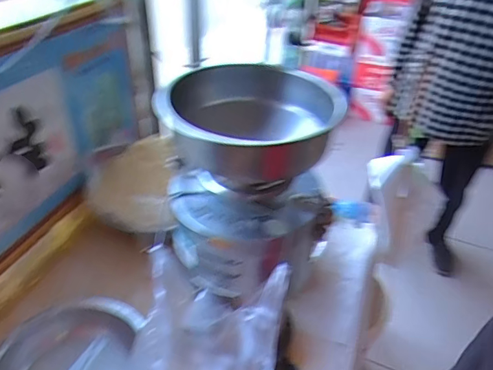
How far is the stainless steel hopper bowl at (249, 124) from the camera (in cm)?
62.2
